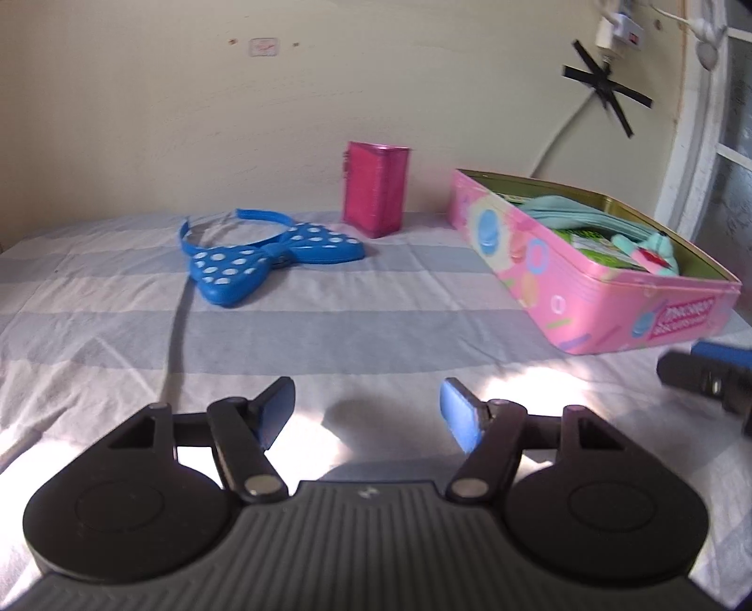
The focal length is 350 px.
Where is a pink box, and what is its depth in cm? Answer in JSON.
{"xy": [374, 168], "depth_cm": 33.5}
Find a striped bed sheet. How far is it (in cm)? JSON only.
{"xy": [105, 325], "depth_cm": 20.7}
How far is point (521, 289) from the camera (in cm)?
26.9
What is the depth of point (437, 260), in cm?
32.8
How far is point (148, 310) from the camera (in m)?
0.227
